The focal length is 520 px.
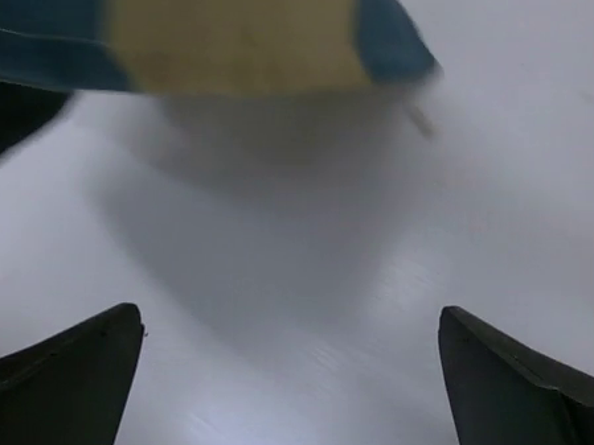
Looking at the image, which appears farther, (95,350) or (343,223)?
(343,223)

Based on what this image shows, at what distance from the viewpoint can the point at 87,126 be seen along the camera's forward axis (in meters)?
0.468

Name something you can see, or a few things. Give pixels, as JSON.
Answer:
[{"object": "hanging pillowcase", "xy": [232, 16]}]

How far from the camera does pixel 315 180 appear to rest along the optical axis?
0.400 meters

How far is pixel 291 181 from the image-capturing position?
405mm

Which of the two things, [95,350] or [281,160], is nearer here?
[95,350]

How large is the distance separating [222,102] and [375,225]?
165mm

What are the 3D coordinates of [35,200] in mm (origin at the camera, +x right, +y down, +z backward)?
(-235, -20, -471)

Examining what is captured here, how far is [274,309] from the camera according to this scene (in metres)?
0.391

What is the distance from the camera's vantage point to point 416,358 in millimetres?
356

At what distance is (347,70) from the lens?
334 mm

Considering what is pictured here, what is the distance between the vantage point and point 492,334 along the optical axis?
0.115 meters

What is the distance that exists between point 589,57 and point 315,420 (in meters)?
0.321

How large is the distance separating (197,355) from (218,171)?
0.148 m

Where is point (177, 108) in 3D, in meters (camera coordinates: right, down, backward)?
(-0.100, -0.096, -0.445)

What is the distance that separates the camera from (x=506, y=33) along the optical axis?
0.380 metres

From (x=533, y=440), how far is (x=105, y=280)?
405mm

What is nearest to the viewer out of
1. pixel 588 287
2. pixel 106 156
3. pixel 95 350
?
pixel 95 350
